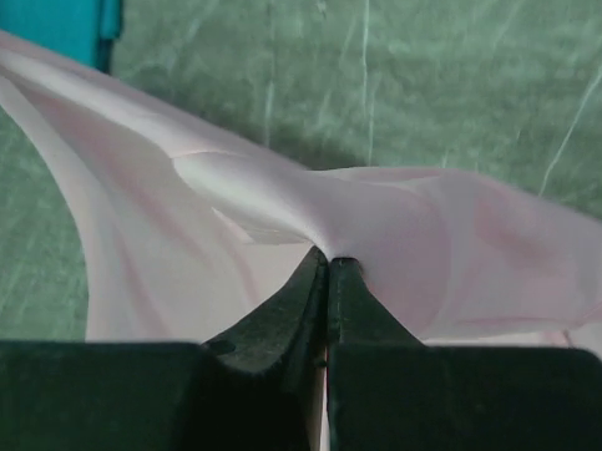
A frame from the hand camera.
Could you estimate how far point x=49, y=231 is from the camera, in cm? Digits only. 64.2
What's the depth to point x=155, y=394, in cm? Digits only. 3.4
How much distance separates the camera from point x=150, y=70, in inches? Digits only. 21.7
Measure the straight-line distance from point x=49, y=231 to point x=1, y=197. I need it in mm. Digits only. 120
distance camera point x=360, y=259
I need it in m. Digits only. 0.143
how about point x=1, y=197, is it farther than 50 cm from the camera Yes.
